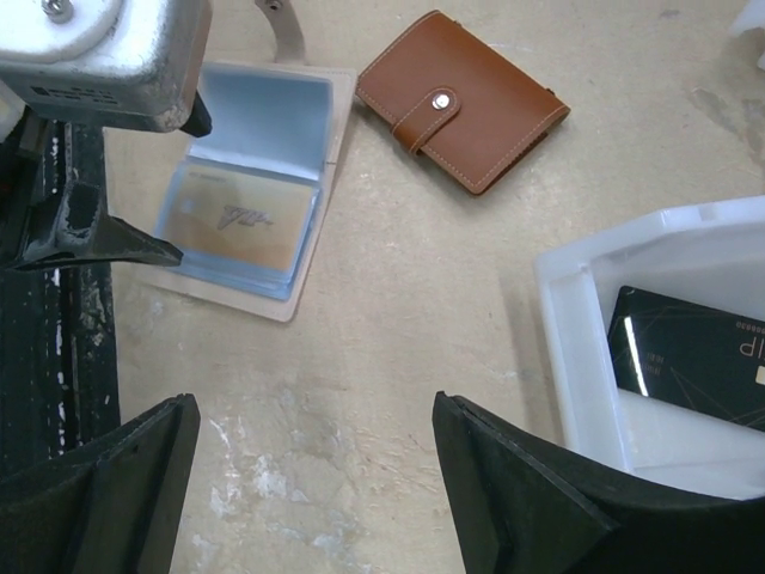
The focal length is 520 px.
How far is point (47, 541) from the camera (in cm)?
6.7
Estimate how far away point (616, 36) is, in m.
0.311
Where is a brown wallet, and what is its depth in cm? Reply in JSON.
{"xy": [470, 113], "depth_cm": 29.3}
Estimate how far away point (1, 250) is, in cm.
20.8
